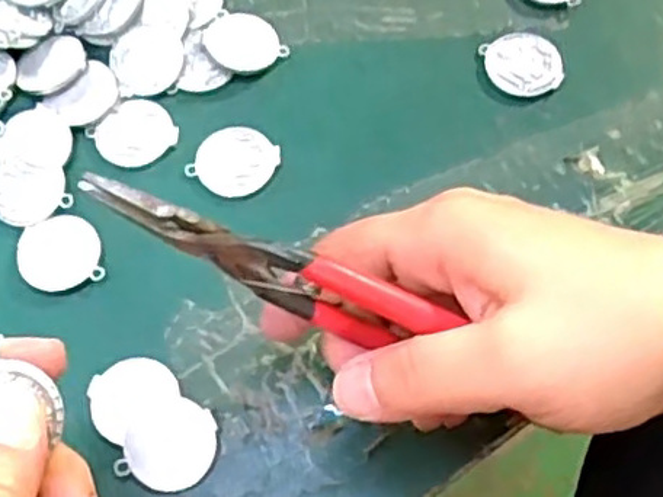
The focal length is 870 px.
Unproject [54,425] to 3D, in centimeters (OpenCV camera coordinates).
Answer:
(-6.9, 4.4, 21.4)

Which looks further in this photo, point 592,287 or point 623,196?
point 623,196

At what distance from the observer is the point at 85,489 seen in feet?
0.70

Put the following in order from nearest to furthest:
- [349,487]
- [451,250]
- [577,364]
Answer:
[577,364] → [451,250] → [349,487]

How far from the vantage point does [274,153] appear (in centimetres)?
33.0

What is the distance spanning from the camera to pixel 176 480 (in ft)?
0.92

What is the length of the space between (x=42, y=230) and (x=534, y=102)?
19.5 centimetres

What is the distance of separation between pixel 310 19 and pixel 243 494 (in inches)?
7.57

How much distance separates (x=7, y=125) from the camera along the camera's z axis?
0.33 metres

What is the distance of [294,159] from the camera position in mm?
331

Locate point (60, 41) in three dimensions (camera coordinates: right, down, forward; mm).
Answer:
(-109, -83, 346)

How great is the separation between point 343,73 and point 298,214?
0.07 m

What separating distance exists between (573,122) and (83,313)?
0.20 m

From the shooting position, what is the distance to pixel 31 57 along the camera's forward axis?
1.133 feet

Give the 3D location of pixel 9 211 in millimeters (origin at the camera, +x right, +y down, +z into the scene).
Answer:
(-119, -14, 319)

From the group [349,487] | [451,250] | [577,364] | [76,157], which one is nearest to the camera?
[577,364]

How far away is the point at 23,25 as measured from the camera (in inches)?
13.53

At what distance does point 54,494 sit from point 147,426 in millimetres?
75

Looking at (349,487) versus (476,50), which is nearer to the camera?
(349,487)

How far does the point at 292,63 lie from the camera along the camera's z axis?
35.0 centimetres

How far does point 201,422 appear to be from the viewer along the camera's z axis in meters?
0.29

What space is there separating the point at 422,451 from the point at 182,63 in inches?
6.90

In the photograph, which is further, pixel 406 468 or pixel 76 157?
pixel 76 157
